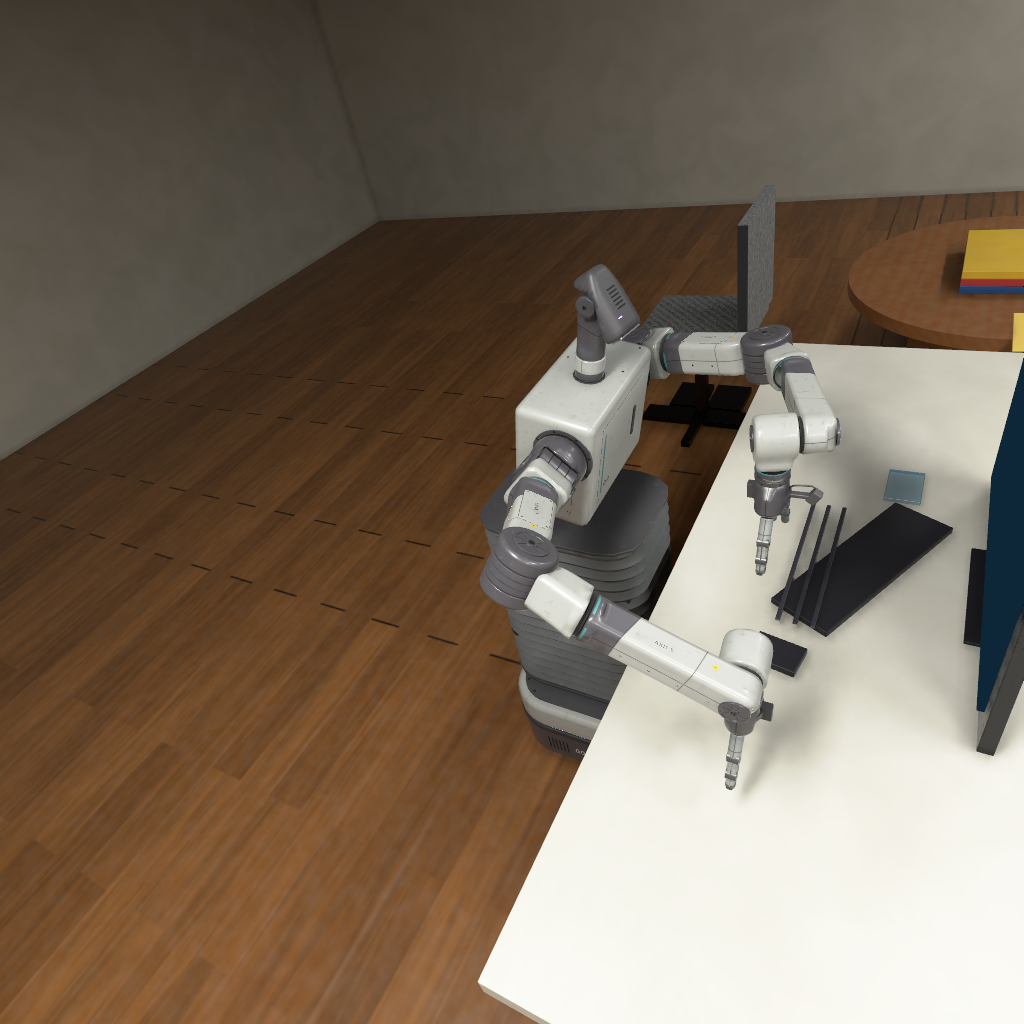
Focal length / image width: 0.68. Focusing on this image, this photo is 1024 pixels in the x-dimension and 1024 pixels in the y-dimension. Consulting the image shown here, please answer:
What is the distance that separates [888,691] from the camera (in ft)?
4.411

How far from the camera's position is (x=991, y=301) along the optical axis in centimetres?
235.3

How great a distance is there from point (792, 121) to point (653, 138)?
41.59 inches

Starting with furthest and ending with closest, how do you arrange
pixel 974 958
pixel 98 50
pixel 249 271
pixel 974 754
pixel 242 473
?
pixel 249 271 → pixel 98 50 → pixel 242 473 → pixel 974 754 → pixel 974 958

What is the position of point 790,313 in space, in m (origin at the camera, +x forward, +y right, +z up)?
(4.112, 1.616, 1.152)

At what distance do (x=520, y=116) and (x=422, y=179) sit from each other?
4.175ft

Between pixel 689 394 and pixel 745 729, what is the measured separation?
2603mm

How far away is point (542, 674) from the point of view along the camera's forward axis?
2.099 m

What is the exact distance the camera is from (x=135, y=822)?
233.2 centimetres

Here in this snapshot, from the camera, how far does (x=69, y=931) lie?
6.847ft

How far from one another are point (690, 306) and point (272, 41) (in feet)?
16.450

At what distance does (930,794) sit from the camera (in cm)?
118.5

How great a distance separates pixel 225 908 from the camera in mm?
2046

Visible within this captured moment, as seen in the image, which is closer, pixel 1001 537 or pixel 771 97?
pixel 1001 537

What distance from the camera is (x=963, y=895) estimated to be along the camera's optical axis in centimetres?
106.4

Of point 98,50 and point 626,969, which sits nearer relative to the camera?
point 626,969

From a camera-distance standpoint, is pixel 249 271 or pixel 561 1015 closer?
pixel 561 1015

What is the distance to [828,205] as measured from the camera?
5.279 metres

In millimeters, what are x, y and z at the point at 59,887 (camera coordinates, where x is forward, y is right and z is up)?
(2204, -1407, -1168)

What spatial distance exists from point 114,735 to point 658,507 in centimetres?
222.7

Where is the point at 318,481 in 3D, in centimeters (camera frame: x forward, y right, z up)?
(373.0, -101.8, 16.1)

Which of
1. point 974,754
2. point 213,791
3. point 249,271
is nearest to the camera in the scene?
point 974,754

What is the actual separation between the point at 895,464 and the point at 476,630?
1.525m
